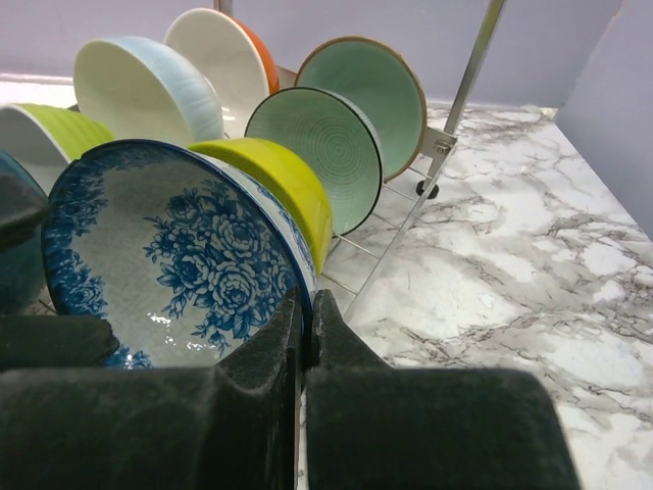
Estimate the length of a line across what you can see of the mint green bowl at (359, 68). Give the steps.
Actual size ≈ 10.5 cm
Edge pixels: (323, 43), (420, 147)
Apparent size = √((420 − 323)² + (147 − 43)²) = 142 px
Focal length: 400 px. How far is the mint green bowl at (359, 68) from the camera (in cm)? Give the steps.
Distance from the camera = focal length × actual size ÷ apparent size = 400 × 10.5 ÷ 142 = 29.6 cm
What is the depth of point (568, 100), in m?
0.587
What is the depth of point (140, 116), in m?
0.258
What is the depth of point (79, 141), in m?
0.227
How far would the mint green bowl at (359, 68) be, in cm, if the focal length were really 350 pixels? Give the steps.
Distance from the camera = focal length × actual size ÷ apparent size = 350 × 10.5 ÷ 142 = 25.9 cm
